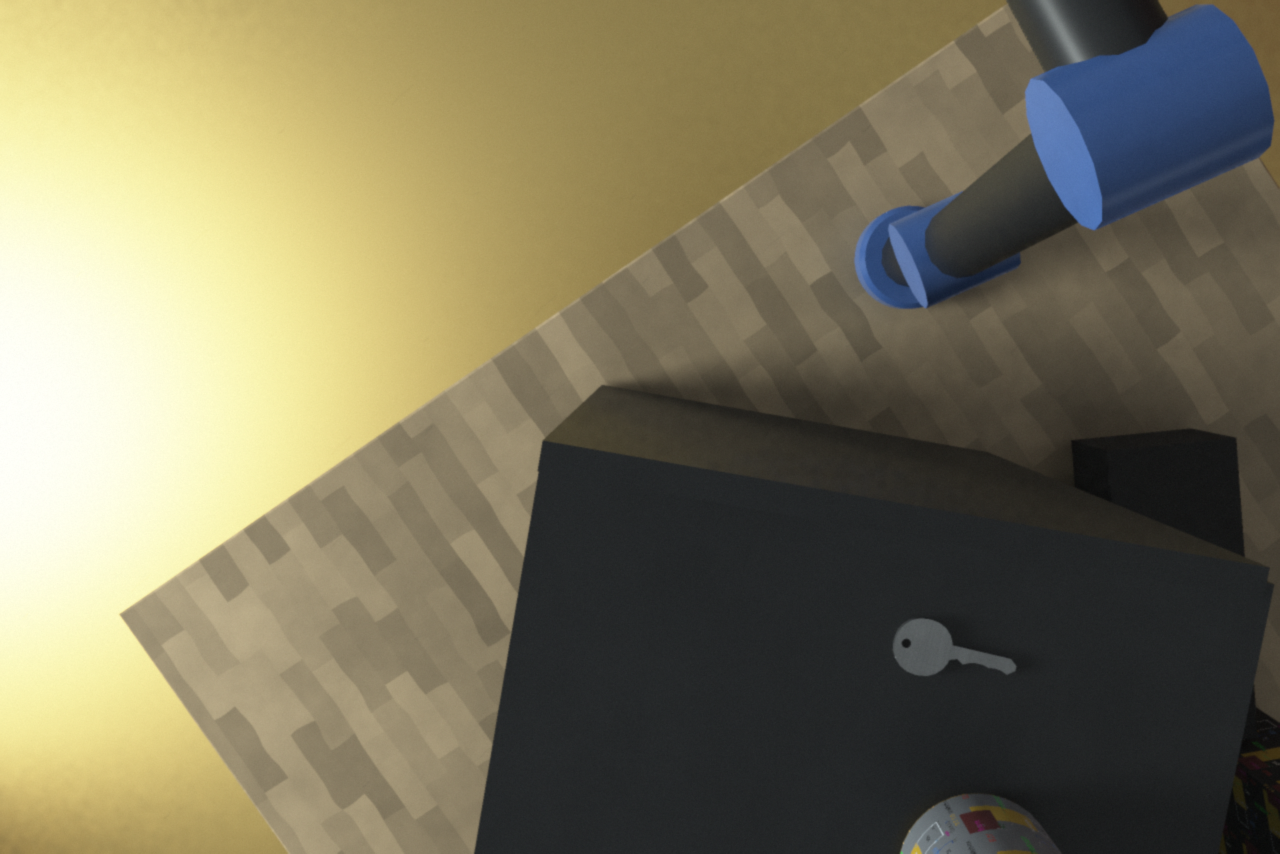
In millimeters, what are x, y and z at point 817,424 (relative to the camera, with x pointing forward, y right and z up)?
(1106, 136, 2)

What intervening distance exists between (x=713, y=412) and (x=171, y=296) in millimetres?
1187

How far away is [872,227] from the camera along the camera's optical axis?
43.08 inches

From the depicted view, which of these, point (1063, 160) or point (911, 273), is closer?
point (1063, 160)

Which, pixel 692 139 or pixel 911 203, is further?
pixel 692 139

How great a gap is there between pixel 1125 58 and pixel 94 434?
1.75 m

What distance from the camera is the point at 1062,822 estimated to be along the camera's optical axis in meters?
0.61

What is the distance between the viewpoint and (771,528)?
60.7 centimetres

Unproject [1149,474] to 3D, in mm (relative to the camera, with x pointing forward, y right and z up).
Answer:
(1044, 368, -34)

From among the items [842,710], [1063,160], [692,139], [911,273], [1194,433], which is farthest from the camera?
[692,139]

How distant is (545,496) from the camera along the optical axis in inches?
23.94

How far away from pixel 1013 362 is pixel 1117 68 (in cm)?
64.9

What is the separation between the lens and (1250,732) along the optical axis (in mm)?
1056

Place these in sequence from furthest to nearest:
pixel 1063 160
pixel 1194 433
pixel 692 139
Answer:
pixel 692 139 > pixel 1194 433 > pixel 1063 160

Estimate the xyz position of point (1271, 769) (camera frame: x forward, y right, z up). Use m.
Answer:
(1.012, 0.443, -0.240)

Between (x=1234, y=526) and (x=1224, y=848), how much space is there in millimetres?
255

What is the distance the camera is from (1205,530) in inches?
41.19

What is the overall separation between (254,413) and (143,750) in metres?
0.50

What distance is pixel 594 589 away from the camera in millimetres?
610

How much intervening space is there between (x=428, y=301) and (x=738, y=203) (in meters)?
0.92

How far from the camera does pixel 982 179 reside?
0.73 metres

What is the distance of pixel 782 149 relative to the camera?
6.375ft

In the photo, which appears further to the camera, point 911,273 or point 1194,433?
point 1194,433
